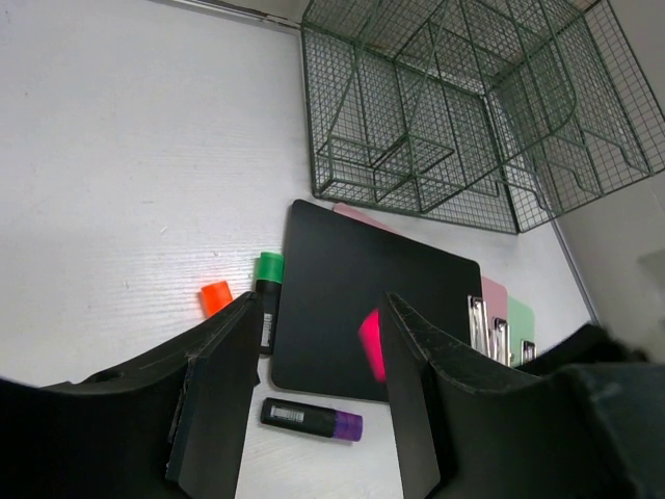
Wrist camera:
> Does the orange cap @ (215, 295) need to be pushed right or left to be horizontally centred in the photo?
right
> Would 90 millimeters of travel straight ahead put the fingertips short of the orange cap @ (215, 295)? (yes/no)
yes
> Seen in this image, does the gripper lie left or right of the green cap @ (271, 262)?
right
